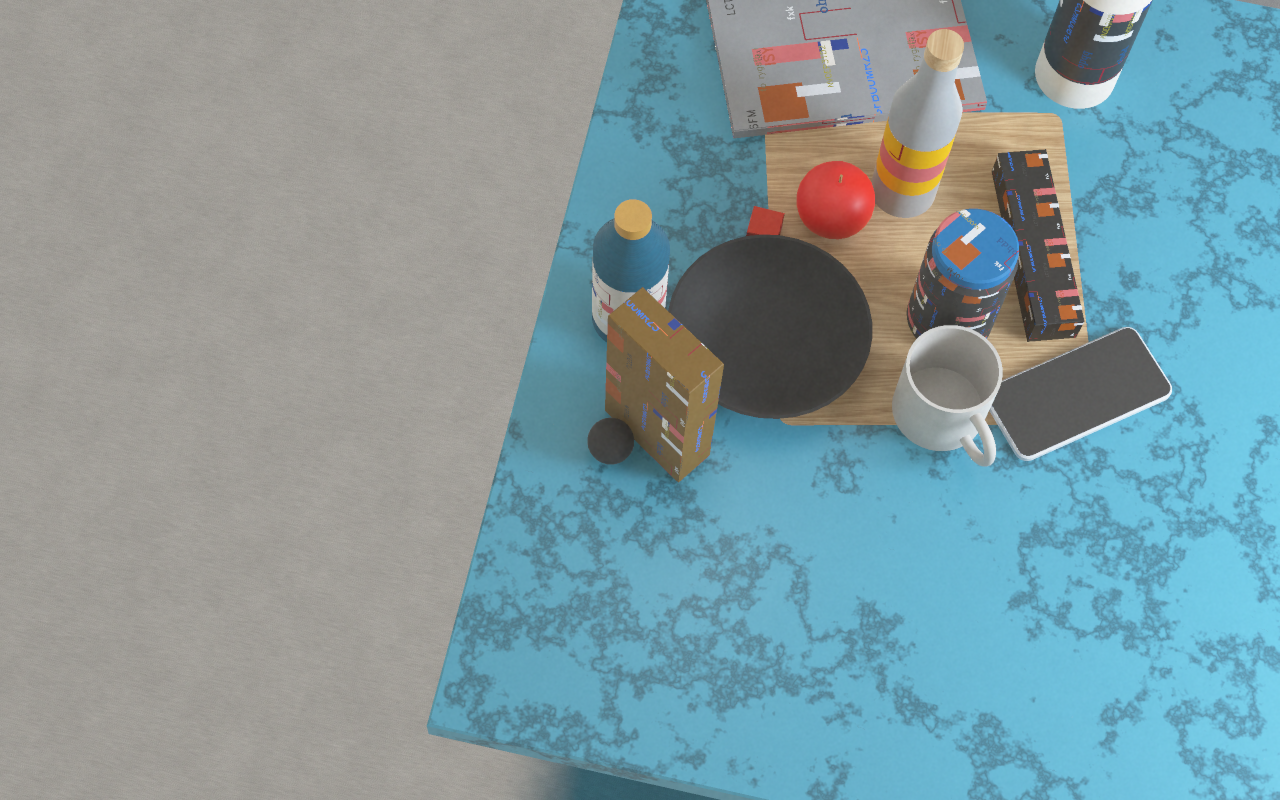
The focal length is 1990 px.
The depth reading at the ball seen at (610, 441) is 1.7 m.
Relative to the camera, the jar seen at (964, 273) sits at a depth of 1.6 m.
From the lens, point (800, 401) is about 1.7 m away.
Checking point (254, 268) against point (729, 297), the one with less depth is point (729, 297).
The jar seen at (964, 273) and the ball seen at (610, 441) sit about 0.3 m from each other.
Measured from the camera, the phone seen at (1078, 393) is 1.7 m away.
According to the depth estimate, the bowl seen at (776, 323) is 1.8 m from the camera.
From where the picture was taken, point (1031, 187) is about 1.8 m away.
